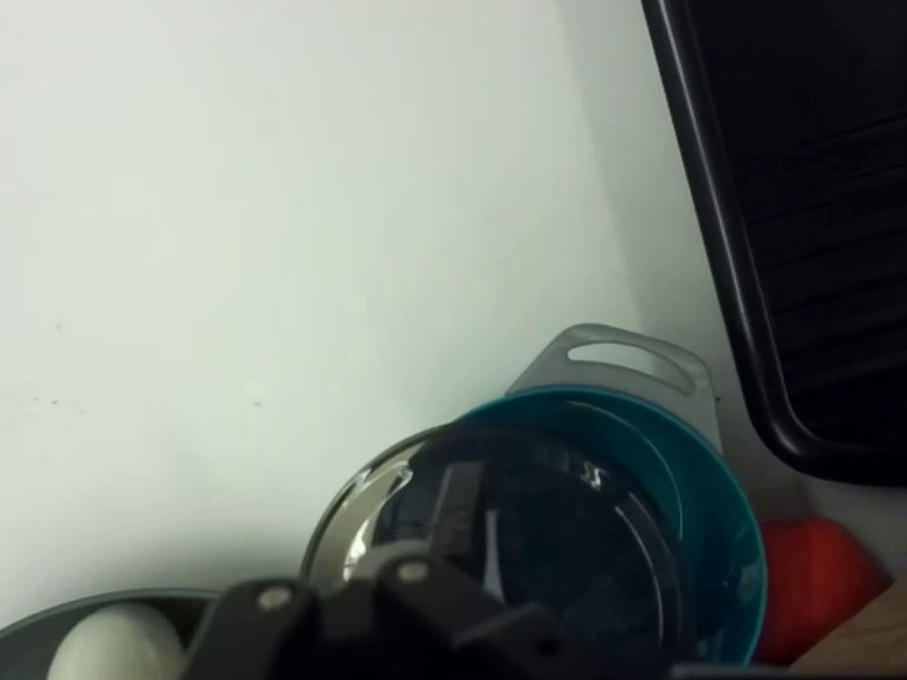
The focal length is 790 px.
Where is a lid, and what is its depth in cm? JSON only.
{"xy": [536, 517], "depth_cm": 21.7}
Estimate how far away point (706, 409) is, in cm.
22.5
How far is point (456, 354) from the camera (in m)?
0.305
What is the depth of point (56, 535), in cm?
31.4
